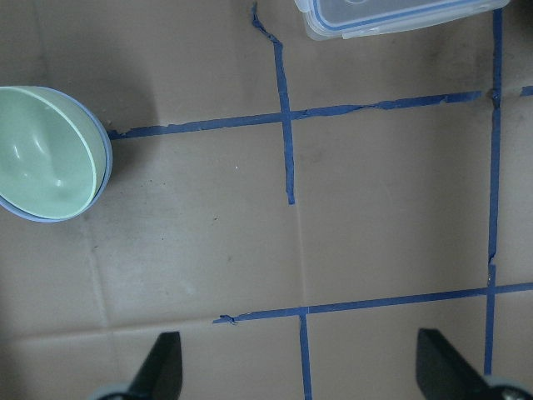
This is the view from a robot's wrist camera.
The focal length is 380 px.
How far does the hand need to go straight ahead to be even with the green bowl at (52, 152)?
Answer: roughly 10.6 in
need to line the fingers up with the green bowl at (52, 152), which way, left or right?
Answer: left
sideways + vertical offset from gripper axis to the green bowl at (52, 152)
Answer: 9.8 in left; 3.4 in up
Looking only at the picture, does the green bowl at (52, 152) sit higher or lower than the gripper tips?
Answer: higher
